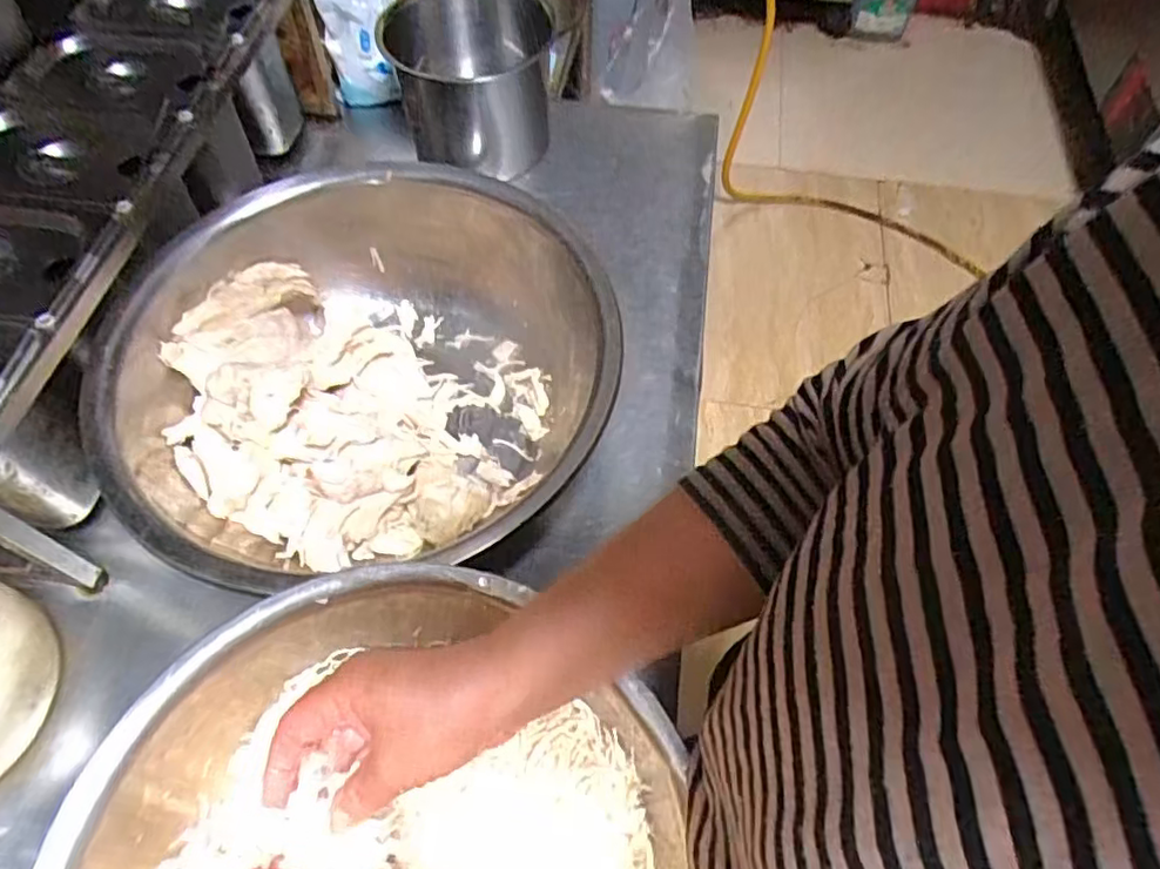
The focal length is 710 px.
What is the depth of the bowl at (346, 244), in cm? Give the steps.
Opposite edges: (82, 377), (620, 377)
Real size ~ 43.8 cm
Size in the image = 620 - 82 = 538 px
Distance = focal length * real size / size in the image = 710 * 43.8 / 538 = 57.8 cm
